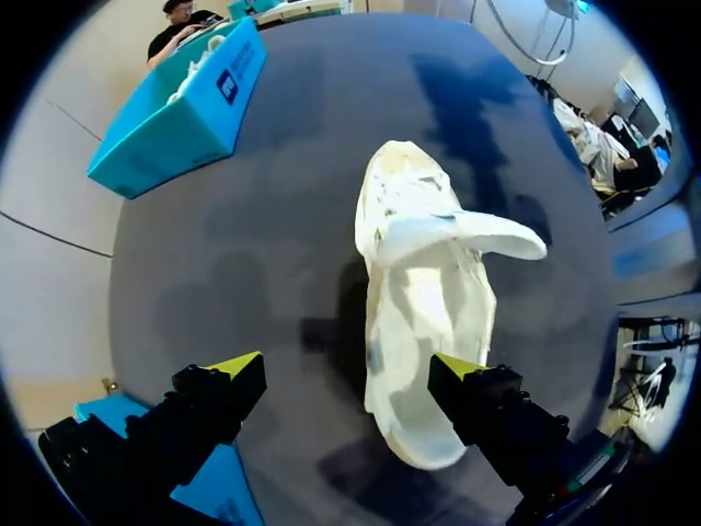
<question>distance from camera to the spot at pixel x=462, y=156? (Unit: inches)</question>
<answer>10.1 inches.</answer>
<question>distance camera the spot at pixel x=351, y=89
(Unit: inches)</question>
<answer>11.8 inches.</answer>
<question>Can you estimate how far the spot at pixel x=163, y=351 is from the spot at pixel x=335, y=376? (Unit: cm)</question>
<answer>26.2 centimetres.</answer>
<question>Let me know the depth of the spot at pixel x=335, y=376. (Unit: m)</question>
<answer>0.223 metres.</answer>
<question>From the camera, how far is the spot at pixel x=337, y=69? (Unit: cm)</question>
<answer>31.7 centimetres.</answer>
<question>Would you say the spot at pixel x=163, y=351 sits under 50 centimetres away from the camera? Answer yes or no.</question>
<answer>Yes.</answer>
